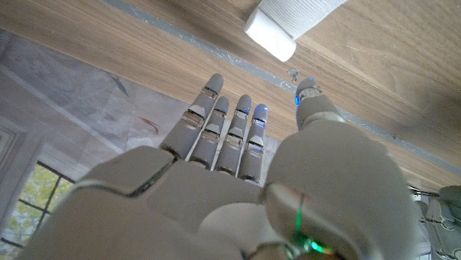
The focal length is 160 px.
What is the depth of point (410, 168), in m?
0.448
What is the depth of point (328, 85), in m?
0.226
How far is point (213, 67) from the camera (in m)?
0.264
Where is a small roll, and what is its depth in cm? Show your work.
Pixel: (271, 35)
Edges: (249, 19), (291, 55)
Size in the image = sqrt((291 - 249)^2 + (55 - 19)^2) = 55 px
Real size: about 5.4 cm
Depth = focal length * real size / size in the image = 160 * 5.4 / 55 = 15.7 cm
